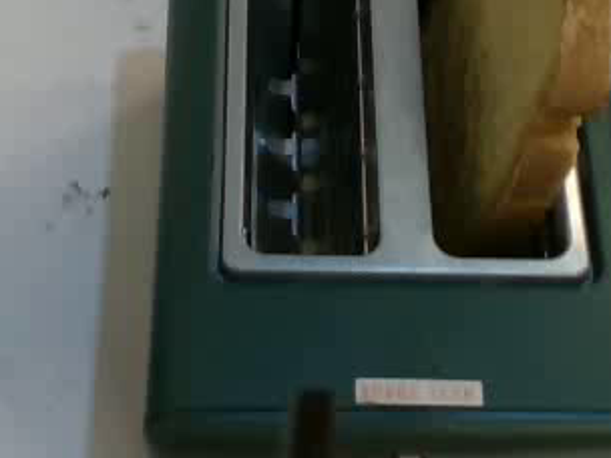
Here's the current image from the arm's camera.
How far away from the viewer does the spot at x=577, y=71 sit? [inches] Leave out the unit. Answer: 10.9
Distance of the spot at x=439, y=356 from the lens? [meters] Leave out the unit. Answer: 0.284
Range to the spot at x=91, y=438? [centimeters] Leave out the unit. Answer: 43.7
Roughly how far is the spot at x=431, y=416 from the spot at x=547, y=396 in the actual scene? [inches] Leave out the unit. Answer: 1.1
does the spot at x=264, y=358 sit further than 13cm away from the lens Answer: yes
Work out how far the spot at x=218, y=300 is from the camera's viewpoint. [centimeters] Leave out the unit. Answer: 28.9
